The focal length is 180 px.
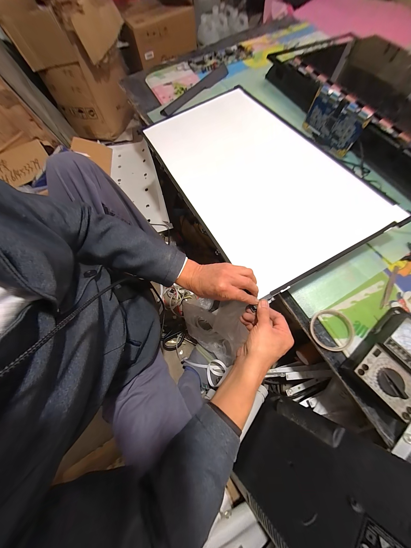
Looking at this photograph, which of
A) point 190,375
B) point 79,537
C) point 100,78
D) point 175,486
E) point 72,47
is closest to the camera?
point 79,537

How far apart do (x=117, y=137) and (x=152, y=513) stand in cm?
146.0

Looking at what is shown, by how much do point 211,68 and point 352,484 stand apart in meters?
1.412

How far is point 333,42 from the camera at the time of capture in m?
0.717

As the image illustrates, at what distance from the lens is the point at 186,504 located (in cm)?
20.5

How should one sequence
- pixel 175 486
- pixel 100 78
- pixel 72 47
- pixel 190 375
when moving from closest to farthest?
pixel 175 486 → pixel 190 375 → pixel 72 47 → pixel 100 78

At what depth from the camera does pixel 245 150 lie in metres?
0.784

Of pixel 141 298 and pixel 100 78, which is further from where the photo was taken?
pixel 100 78

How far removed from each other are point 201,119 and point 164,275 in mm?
702

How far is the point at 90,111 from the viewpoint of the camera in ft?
2.948

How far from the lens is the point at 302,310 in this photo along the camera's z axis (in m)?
0.417

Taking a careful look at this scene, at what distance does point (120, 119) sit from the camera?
1005mm

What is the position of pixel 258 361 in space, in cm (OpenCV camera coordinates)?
(8.4, 13.8, 27.6)

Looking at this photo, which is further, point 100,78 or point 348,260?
point 100,78

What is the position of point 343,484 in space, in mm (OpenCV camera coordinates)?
(233, 356, 296)

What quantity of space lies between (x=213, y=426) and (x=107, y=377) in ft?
0.578

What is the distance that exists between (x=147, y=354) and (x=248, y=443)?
33.1 cm

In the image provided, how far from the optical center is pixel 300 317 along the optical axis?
415 millimetres

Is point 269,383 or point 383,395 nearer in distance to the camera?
point 383,395

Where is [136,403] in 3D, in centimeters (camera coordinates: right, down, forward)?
(-13.9, 26.0, 35.2)

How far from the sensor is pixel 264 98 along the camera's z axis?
70.7 centimetres

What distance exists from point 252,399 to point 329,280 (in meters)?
0.335

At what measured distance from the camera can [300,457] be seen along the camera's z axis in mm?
356
